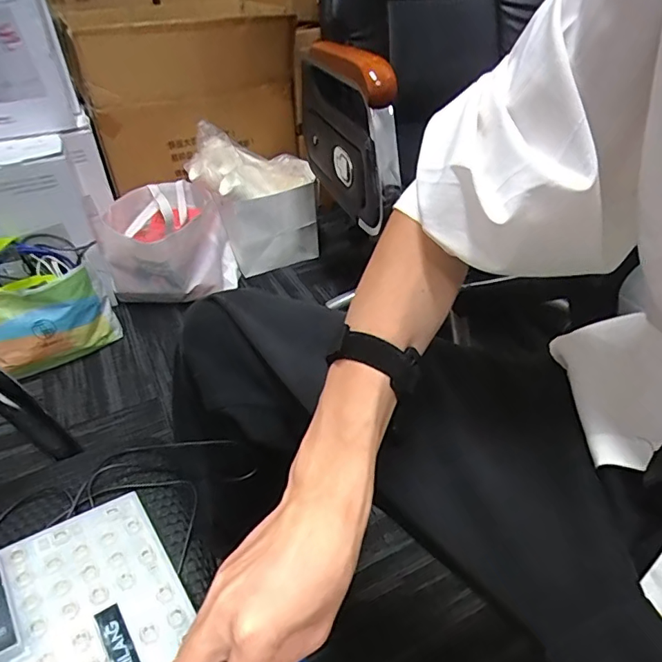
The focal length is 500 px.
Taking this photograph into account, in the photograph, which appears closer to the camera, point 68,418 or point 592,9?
point 592,9

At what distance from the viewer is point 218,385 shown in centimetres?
47.4

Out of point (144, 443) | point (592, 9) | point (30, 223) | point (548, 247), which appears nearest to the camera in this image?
point (592, 9)

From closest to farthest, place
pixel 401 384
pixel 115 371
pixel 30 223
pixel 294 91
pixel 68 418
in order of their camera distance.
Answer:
pixel 401 384 < pixel 68 418 < pixel 115 371 < pixel 30 223 < pixel 294 91

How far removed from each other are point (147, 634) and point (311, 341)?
261 millimetres

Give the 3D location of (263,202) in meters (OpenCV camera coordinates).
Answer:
(-0.192, -0.366, 1.422)

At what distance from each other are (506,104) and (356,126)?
37.28 inches

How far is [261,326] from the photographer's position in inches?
19.10

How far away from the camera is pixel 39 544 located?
0.370m

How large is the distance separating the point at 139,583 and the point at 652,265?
0.402 m

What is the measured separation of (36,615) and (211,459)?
181 millimetres

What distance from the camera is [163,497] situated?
0.430 meters

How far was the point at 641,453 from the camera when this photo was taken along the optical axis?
0.348 m

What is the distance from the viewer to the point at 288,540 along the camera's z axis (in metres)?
0.305

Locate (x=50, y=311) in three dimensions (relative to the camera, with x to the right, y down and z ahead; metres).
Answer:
(-0.649, -0.044, 1.153)

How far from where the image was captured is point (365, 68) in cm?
84.4

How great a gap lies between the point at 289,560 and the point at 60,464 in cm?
27.7

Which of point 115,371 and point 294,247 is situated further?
point 294,247

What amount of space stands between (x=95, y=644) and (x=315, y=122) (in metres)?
1.046

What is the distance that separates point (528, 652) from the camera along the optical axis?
2.460ft

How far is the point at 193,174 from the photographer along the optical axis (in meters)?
1.428

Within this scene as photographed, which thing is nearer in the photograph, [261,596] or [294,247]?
[261,596]

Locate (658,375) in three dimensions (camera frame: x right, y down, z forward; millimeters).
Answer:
(244, 33, 370)
